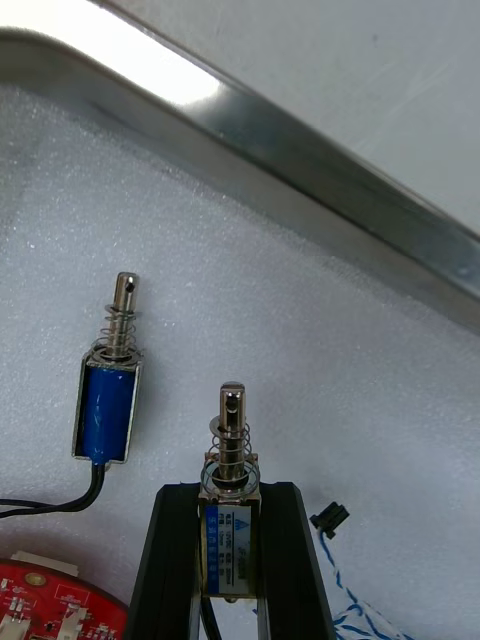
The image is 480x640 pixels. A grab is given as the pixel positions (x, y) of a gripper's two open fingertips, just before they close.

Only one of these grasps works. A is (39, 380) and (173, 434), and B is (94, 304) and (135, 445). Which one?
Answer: A

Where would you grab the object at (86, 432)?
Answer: [[40, 392], [174, 438]]

